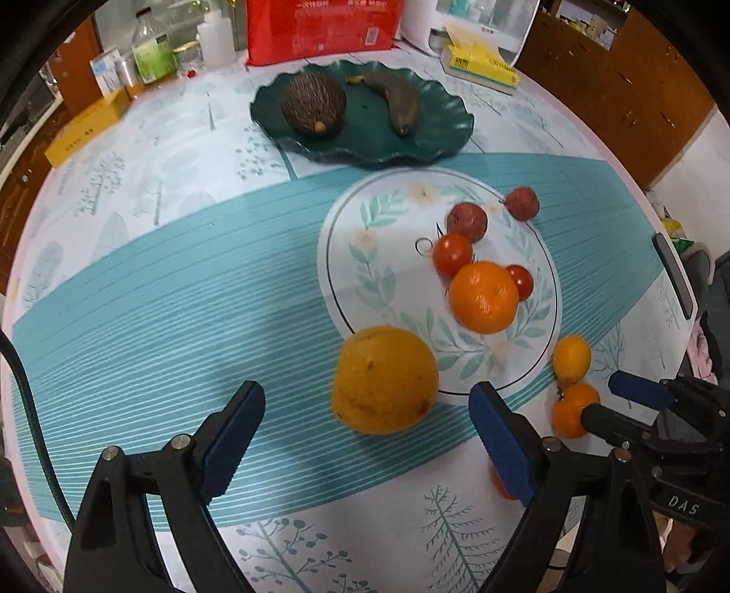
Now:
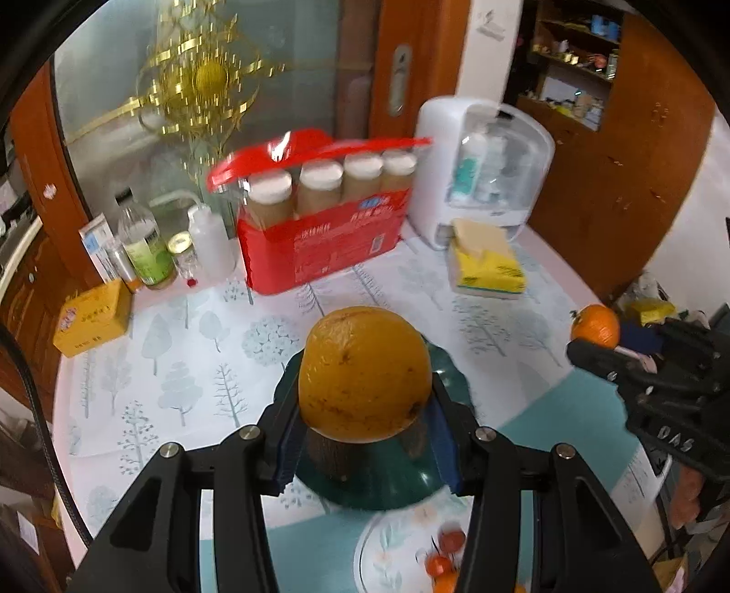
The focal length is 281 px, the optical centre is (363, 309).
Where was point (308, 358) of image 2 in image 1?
moved
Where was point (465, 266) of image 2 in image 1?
[456, 52]
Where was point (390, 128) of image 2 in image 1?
out of view
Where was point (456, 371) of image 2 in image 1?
[448, 95]
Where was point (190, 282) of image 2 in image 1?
[190, 74]
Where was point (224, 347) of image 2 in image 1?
[215, 93]
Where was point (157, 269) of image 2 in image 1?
[161, 66]
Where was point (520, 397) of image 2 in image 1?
[523, 144]
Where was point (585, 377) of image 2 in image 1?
[593, 170]
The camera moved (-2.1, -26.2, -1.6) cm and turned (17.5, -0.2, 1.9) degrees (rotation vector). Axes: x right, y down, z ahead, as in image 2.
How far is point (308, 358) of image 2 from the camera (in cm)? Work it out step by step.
Match in image 1: it moved, so can't triangulate
Depth by eye ≈ 9.7 cm
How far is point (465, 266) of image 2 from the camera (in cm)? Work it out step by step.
Match in image 1: (456, 52)
Lens distortion: too large to triangulate
Depth by eye ≈ 44.3 cm
